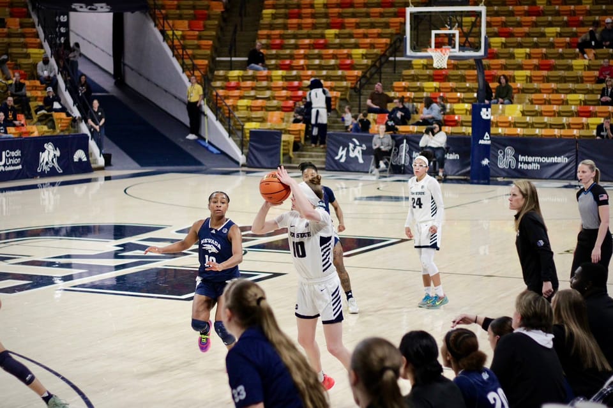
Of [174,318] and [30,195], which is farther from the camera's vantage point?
[30,195]

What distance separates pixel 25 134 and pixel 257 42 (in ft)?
31.8

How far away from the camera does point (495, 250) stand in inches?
527

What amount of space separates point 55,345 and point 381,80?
72.6 ft

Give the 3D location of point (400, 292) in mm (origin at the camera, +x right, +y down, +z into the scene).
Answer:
(1143, 1070, 10703)

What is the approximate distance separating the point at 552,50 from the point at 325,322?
22583mm

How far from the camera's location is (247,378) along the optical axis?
3.92m

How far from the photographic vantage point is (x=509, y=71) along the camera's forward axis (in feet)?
89.0

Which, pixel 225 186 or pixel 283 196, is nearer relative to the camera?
pixel 283 196

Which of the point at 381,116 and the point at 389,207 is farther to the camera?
the point at 381,116

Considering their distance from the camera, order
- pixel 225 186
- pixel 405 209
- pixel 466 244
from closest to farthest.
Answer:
pixel 466 244 < pixel 405 209 < pixel 225 186

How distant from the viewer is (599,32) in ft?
88.6

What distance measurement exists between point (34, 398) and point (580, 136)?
19.9 meters

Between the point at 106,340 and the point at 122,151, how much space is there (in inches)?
774

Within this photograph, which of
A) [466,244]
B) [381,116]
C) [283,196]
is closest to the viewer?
[283,196]

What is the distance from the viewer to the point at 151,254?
13438 mm

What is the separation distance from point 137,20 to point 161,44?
2.05m

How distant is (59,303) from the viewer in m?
10.2

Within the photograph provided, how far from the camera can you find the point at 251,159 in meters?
27.6

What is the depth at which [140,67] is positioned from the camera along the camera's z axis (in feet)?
107

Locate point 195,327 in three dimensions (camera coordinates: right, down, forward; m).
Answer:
(-0.96, 1.07, 7.68)

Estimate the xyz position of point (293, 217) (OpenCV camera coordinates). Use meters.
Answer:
(-0.10, 0.10, 6.89)

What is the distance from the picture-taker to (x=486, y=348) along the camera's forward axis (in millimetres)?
8281
